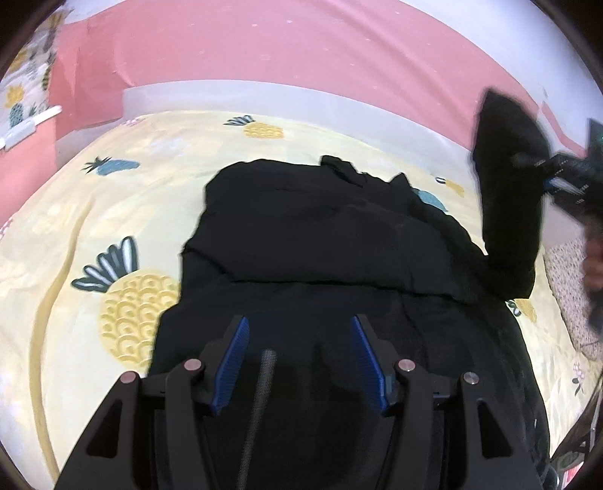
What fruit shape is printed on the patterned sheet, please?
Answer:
A pineapple shape.
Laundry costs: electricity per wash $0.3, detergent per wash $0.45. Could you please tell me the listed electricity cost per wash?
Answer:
$0.3 per wash
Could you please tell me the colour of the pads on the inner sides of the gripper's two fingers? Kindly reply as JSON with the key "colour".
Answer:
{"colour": "blue"}
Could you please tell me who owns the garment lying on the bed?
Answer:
Sorry, the photo can't show that.
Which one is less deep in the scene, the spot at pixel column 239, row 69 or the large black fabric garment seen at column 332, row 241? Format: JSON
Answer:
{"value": "large black fabric garment seen at column 332, row 241"}
